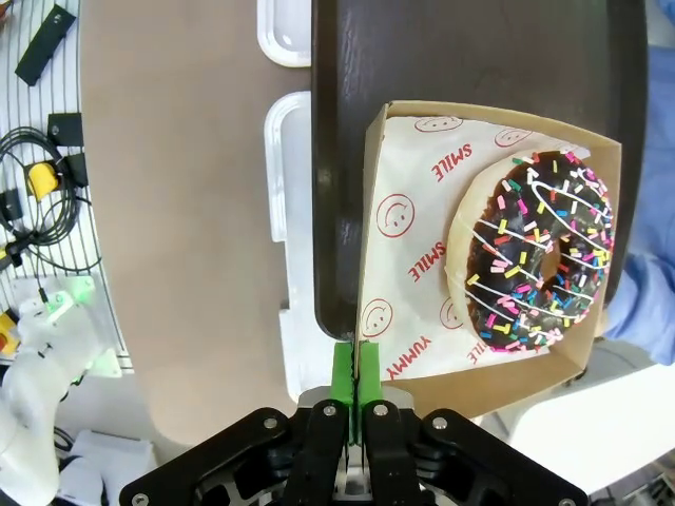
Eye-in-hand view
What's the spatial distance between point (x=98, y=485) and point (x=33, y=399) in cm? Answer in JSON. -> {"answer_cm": 152.0}
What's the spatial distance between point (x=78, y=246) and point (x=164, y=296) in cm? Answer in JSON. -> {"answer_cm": 27.5}
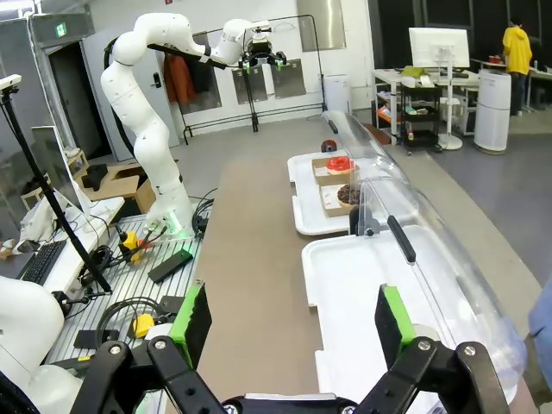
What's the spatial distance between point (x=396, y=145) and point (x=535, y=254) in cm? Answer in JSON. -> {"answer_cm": 199.2}
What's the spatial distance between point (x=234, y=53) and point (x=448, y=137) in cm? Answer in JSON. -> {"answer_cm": 287.0}
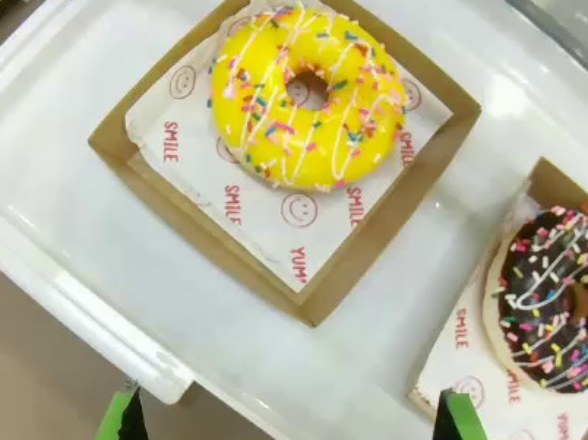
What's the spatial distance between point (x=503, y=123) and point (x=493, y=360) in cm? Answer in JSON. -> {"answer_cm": 13.4}
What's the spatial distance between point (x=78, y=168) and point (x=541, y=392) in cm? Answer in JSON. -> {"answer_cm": 26.8}
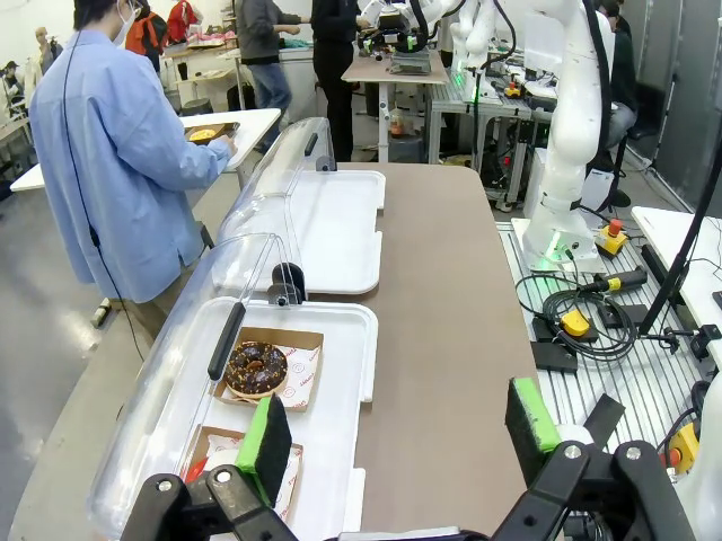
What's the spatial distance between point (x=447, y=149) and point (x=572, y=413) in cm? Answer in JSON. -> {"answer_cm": 255.0}
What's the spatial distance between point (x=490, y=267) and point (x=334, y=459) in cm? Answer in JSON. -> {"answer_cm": 48.0}
